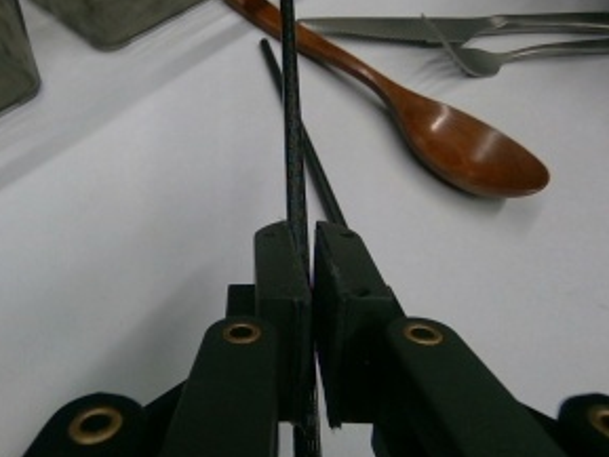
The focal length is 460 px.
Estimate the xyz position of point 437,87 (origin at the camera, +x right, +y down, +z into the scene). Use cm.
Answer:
(6.7, -7.2, 24.0)

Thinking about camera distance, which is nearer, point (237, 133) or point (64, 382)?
point (64, 382)

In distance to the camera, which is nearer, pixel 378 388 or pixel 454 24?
pixel 378 388

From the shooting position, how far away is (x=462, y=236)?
192mm

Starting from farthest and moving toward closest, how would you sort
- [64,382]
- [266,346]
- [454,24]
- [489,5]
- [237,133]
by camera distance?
[489,5], [454,24], [237,133], [64,382], [266,346]

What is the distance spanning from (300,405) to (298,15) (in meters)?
0.227

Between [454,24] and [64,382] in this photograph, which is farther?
[454,24]

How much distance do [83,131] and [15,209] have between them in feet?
0.141

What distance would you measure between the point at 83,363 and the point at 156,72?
0.440 feet

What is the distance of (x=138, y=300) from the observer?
0.148m

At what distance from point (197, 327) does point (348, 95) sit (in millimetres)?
135

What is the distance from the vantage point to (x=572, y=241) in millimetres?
203

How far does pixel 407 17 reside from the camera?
10.23 inches

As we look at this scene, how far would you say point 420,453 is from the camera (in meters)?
0.064

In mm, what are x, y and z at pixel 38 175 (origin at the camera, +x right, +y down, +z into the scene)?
(-101, -20, 165)

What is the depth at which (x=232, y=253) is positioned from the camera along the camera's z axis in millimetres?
165

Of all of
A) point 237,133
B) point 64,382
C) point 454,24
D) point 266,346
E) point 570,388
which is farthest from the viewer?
point 454,24

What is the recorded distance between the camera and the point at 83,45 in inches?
8.08

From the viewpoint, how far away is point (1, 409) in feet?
0.400

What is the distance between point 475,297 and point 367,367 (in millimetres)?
111

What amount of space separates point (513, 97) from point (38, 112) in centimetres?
23.0

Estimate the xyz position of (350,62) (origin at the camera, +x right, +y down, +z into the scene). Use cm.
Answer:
(2.1, -7.9, 22.0)

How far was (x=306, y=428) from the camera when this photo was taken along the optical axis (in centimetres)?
8.2
